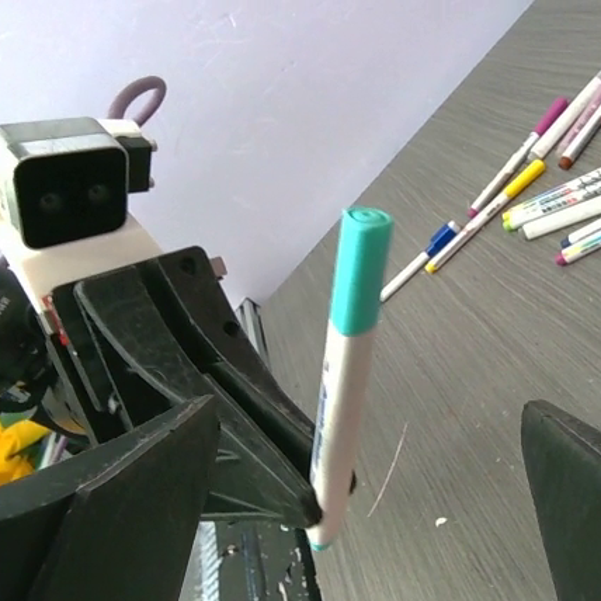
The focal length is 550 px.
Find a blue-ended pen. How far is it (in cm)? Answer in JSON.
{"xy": [365, 228], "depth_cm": 12.7}
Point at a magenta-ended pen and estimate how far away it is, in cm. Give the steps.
Pixel: (556, 108)
Endpoints: (470, 217), (565, 99)
Size in the image = sqrt((565 - 470)**2 + (217 - 99)**2) = 151 px
True size ~ 14.2 cm
Depth = focal length * true size / size in the image = 550 * 14.2 / 151 = 51.7 cm
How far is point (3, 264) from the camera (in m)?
0.267
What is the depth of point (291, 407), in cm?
20.0
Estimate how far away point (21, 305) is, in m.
0.255
